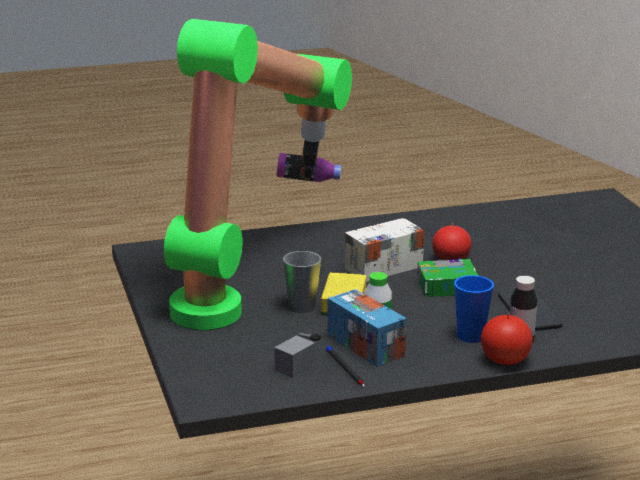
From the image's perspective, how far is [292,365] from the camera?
212.8cm

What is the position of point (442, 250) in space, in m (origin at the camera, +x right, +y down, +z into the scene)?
(0.232, 0.020, 2.508)

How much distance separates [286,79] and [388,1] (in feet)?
13.500

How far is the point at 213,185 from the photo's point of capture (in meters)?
2.228

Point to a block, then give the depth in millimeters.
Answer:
(294, 356), 2124 millimeters

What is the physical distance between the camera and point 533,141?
5606 mm

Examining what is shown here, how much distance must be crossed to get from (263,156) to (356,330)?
3283mm

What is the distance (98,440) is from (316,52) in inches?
146.16

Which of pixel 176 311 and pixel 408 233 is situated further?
pixel 408 233

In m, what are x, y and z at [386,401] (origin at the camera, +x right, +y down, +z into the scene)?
(0.106, 0.256, 2.106)

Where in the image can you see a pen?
[344,365]

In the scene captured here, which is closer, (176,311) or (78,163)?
(176,311)

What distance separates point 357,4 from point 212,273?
452.9cm

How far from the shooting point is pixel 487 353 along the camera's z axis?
2.164 m

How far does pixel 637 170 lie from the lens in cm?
522.1

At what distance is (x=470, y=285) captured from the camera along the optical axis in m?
2.261

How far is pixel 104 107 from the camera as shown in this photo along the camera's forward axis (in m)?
5.995

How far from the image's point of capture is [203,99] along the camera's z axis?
2200 mm

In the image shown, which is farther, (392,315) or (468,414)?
(468,414)
